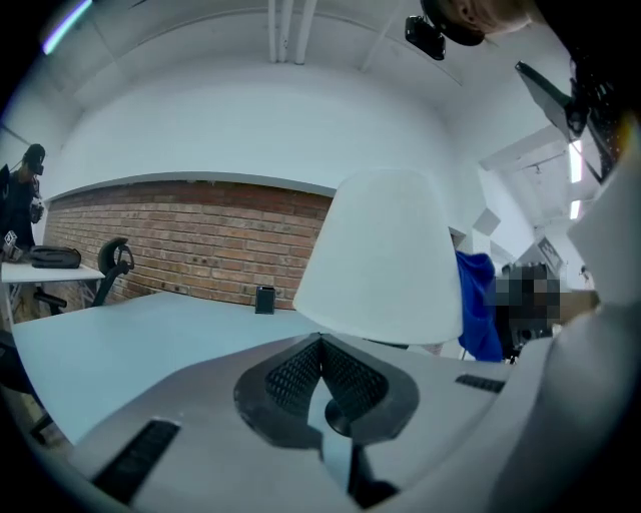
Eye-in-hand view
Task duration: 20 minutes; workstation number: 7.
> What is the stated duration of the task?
20 minutes.
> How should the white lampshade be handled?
Gently, without squeezing or denting it.
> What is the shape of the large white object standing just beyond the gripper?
A tapered cone with a flat top.
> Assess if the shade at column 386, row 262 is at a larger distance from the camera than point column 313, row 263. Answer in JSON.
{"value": false}
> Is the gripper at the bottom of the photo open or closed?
The gripper appears to be closed, with its fingertips meeting.
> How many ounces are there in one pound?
There are 16 ounces in one pound.
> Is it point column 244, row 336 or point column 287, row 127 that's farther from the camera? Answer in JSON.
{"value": "point column 287, row 127"}
